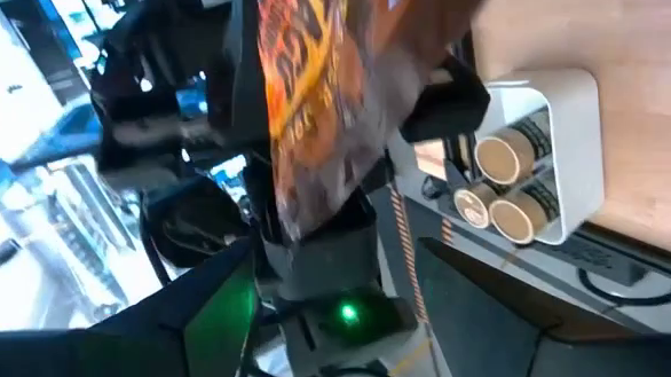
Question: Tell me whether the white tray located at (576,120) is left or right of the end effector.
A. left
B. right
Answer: B

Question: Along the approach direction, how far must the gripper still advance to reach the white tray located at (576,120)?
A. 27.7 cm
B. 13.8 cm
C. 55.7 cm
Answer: A

